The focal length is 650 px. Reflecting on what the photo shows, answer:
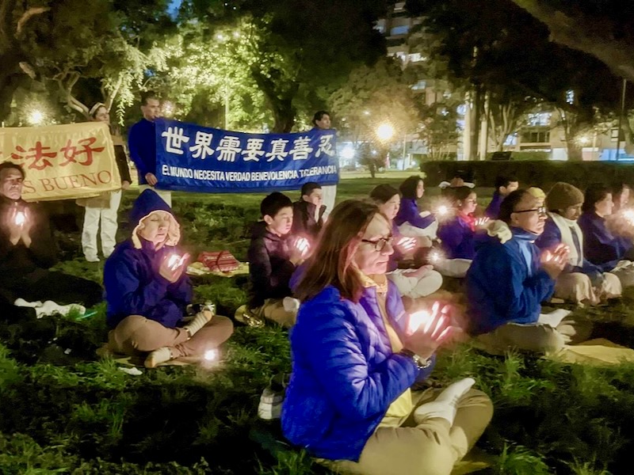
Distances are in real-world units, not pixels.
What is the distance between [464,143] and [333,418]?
2688cm

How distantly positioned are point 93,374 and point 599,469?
3209 mm

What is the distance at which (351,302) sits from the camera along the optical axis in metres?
2.64

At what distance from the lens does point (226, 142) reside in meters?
8.55

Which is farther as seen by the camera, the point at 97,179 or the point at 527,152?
the point at 527,152

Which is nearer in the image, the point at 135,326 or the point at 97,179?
the point at 135,326

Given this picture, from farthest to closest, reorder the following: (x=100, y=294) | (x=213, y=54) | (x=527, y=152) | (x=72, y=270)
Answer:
(x=527, y=152), (x=213, y=54), (x=72, y=270), (x=100, y=294)

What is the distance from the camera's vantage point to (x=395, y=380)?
8.50ft

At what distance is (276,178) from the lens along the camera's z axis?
29.5ft

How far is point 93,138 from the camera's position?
8.08 m

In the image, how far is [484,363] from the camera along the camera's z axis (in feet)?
15.2

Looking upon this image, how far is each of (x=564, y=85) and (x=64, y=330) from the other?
18966 millimetres

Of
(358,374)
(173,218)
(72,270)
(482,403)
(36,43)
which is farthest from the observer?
(36,43)

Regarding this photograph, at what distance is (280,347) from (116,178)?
13.7ft

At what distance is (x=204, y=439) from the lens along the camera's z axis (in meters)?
3.54

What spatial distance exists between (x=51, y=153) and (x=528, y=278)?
19.4 ft

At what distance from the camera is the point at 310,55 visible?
80.5 ft

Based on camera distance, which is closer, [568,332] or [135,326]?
[135,326]

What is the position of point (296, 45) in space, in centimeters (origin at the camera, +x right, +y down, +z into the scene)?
(-76, -719, 2433)

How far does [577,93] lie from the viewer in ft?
68.3

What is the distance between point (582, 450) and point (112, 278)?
120 inches

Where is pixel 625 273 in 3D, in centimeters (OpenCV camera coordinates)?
(314, 37, 660)

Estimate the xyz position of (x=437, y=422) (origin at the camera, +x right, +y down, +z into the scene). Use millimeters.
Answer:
(531, 812, 2854)
